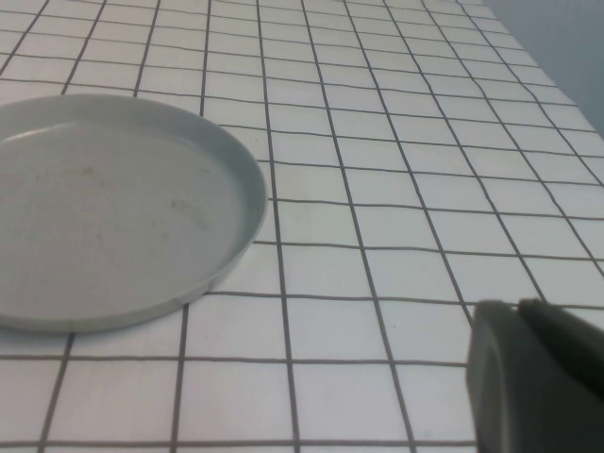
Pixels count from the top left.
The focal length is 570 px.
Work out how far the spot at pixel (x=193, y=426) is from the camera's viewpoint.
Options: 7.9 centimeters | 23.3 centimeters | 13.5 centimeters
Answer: 23.3 centimeters
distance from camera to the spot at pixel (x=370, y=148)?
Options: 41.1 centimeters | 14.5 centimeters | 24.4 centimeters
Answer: 41.1 centimeters
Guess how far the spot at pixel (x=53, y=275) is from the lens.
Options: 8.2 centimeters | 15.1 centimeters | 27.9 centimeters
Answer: 27.9 centimeters
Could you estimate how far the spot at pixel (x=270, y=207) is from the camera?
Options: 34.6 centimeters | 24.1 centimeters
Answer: 34.6 centimeters
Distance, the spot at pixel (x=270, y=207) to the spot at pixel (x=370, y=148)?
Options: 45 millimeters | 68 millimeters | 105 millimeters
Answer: 105 millimeters
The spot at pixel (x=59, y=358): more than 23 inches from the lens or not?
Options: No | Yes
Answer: No
